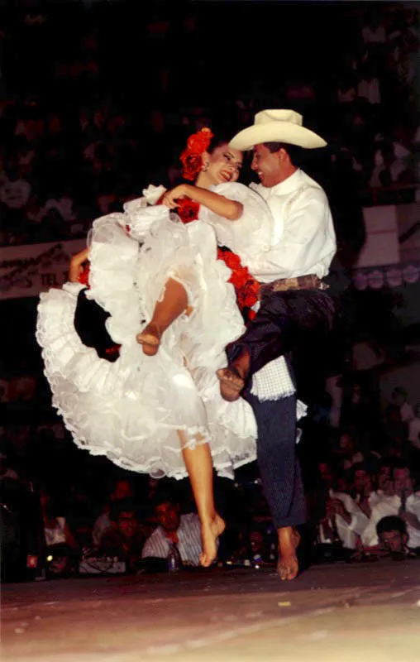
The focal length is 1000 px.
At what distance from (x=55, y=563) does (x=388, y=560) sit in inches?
94.7

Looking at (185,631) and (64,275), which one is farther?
(64,275)

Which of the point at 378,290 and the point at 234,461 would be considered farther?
the point at 378,290

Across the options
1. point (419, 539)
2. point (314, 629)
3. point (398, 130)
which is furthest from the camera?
point (398, 130)

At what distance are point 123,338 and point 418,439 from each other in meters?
3.79

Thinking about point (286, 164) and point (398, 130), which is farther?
point (398, 130)

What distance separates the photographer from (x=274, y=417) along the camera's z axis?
4387 millimetres

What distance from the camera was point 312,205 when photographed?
4402 mm

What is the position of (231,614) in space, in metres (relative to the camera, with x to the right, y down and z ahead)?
(0.07, 0.99, 3.50)

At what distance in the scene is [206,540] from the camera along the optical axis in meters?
4.13

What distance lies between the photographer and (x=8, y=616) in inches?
149

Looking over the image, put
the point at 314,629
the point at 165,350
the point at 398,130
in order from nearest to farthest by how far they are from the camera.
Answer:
the point at 314,629, the point at 165,350, the point at 398,130

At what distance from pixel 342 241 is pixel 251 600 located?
4491 mm

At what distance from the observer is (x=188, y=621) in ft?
11.2

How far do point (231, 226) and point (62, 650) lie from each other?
1.96 metres

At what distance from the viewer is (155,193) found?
4504mm

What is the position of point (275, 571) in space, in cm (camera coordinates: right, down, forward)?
(32, 116, 482)

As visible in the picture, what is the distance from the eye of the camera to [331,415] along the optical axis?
7875 mm

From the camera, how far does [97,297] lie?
14.3 ft

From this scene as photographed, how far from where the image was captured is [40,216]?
8336mm

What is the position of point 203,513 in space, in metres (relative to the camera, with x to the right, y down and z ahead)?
(-0.03, 0.76, 4.16)

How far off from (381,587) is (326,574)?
0.59 m

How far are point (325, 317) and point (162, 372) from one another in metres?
0.78
